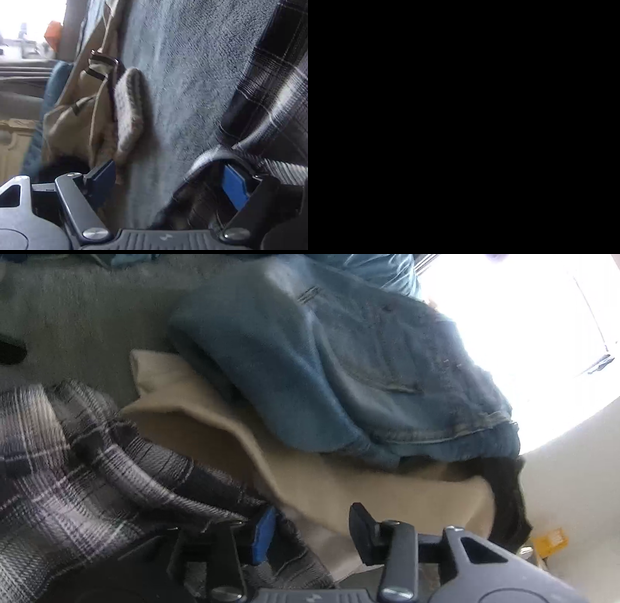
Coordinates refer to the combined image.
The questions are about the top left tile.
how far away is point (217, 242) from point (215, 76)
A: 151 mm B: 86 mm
A
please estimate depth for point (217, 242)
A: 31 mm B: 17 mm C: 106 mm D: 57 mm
D
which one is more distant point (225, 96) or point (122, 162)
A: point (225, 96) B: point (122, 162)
B
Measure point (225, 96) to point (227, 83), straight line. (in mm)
10 mm
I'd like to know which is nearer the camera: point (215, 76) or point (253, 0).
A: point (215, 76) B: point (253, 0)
B
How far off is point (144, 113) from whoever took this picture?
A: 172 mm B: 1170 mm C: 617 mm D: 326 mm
D
